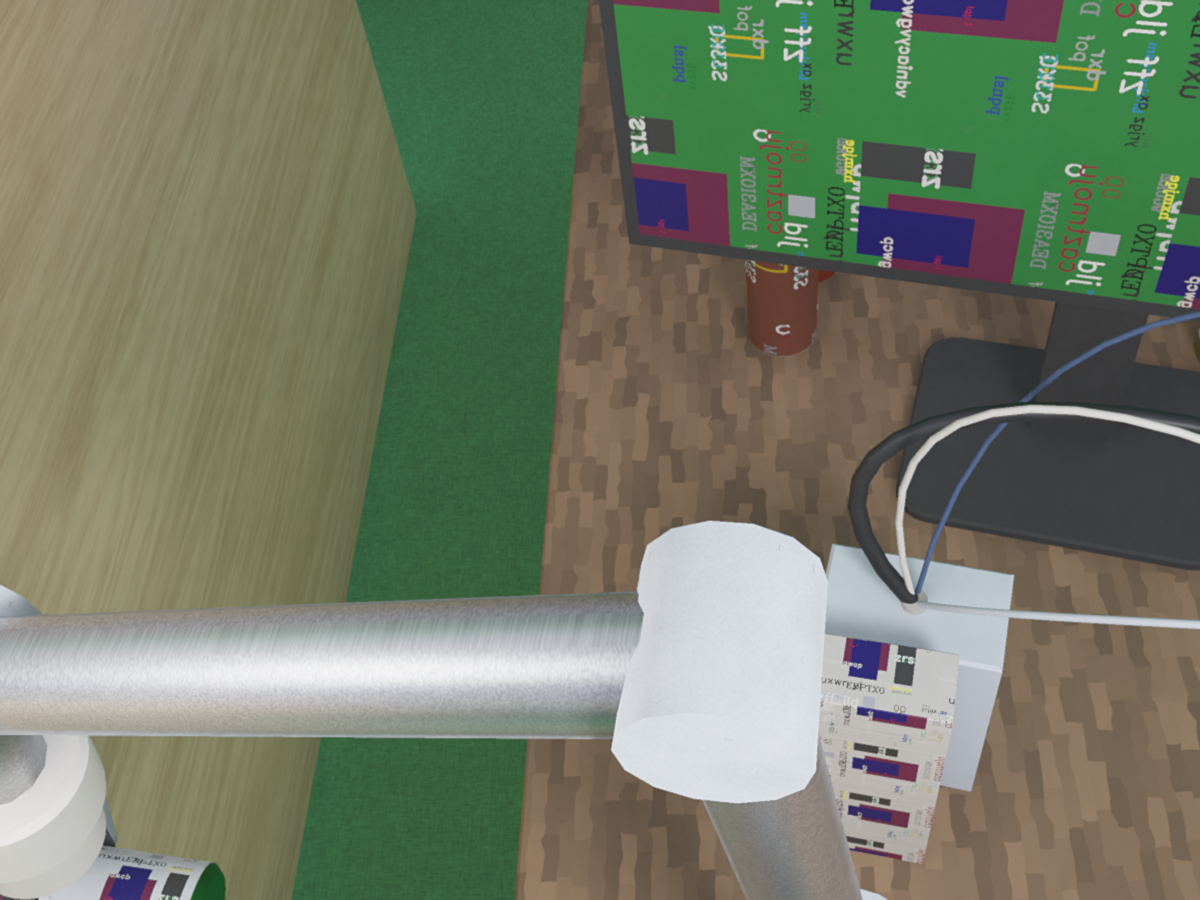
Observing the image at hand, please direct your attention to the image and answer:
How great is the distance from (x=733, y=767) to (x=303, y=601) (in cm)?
122.6

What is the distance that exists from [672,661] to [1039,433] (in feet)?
2.251

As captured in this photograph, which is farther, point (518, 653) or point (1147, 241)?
point (1147, 241)

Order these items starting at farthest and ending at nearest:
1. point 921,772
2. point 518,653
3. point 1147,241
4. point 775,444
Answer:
point 775,444 > point 1147,241 > point 921,772 > point 518,653

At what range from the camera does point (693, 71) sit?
793mm

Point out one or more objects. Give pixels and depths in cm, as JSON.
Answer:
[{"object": "box", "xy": [886, 739], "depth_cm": 67.9}]

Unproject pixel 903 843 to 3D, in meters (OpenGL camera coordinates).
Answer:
(0.174, -0.226, -0.777)

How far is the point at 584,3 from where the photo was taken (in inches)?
94.11

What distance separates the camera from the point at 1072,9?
0.691 meters

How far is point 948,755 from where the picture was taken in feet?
2.582

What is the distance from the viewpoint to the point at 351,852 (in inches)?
58.11

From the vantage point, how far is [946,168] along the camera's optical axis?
79.3 cm

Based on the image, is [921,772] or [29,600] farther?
[29,600]

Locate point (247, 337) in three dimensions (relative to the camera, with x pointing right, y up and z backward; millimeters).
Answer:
(-358, 114, -1376)

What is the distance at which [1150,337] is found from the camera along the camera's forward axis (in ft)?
3.336

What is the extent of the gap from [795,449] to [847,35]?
1.099ft

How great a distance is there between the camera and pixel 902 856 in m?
0.792

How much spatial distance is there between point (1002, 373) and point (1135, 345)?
13.5 centimetres
